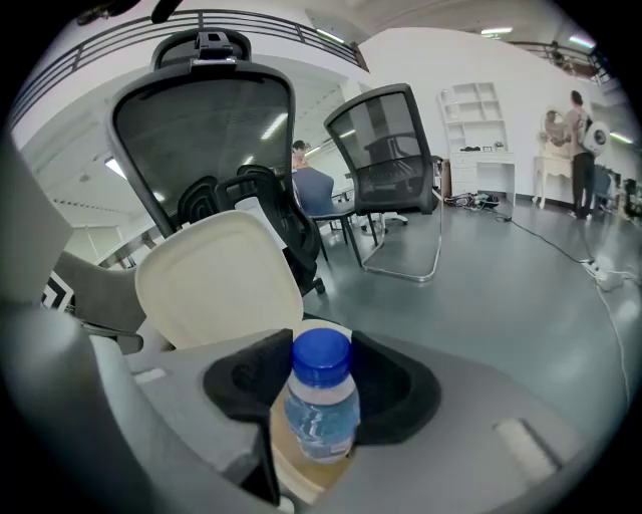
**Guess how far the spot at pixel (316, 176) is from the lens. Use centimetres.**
122.4 cm

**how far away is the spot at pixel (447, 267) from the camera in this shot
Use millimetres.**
798 mm

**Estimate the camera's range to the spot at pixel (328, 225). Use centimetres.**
238.2 cm

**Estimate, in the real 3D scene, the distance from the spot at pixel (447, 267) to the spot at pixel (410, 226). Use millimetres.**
807 mm

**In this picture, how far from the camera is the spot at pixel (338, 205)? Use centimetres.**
122.3 cm

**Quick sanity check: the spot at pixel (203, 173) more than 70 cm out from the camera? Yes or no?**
no

